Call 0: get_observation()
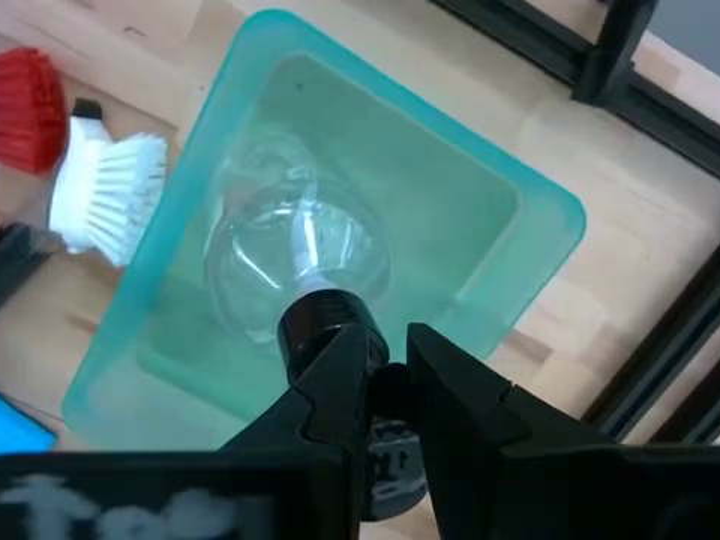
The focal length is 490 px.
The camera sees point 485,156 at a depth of 29.2 cm.
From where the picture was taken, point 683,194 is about 30.0 cm away.
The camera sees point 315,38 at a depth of 27.0 cm.
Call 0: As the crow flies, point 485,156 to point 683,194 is 12.5 cm.
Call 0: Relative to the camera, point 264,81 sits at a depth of 27.7 cm.
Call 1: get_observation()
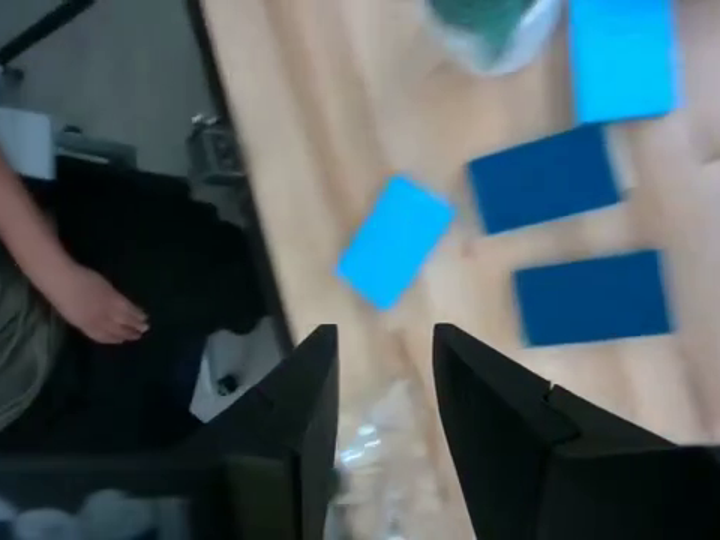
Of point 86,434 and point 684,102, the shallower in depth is point 684,102.
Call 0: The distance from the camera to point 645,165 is 29.4 cm.
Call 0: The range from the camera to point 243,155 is 29.1 cm.
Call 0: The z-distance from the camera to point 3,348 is 33.1 cm.
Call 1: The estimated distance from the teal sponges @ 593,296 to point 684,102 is 15.4 cm.
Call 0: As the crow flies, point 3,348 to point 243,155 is 22.0 cm.
